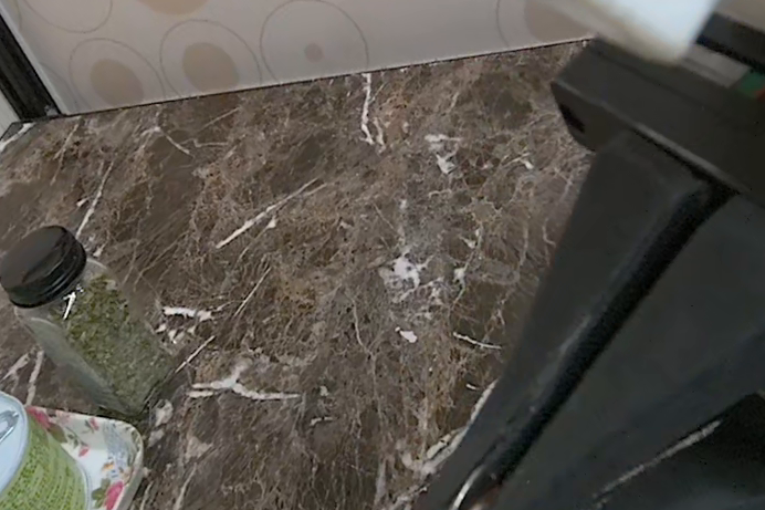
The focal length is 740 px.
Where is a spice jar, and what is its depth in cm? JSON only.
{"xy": [91, 326], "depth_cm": 39.0}
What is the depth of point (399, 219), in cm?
47.4
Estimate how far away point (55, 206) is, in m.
0.61
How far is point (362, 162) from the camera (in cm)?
52.6
